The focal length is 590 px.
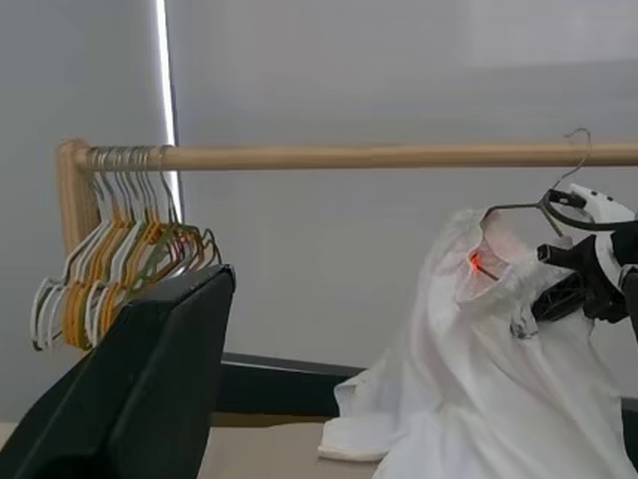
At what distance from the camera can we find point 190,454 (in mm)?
84

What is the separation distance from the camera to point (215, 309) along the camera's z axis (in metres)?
0.095

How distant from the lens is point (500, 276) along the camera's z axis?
0.569 meters

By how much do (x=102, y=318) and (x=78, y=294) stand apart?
0.043 meters

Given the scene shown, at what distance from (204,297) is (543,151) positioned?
1.923 feet

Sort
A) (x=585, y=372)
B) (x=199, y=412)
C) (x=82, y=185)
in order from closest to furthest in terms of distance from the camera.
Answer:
(x=199, y=412) < (x=585, y=372) < (x=82, y=185)

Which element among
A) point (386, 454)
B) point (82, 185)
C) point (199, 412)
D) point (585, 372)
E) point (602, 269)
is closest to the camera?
point (199, 412)

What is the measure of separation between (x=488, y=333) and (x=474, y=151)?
7.95 inches

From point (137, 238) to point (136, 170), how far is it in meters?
0.078

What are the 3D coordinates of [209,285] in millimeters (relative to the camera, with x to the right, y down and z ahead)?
(-17, 7, 93)

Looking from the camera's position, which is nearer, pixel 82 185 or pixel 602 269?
pixel 602 269

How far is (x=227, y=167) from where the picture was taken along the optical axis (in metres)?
0.707

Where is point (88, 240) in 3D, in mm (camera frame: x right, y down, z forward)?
(-267, 2, 703)

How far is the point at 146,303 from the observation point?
81 millimetres

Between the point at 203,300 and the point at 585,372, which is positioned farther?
the point at 585,372

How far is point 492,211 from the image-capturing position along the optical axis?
2.021 ft

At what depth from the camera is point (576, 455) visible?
49.8 centimetres

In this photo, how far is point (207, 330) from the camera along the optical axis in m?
0.092

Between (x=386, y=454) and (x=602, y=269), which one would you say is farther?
(x=386, y=454)

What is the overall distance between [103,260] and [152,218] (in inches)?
3.17

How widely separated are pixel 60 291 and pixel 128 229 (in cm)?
11.8

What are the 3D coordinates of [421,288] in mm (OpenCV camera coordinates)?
(110, 53, 626)

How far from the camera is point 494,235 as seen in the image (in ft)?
1.971
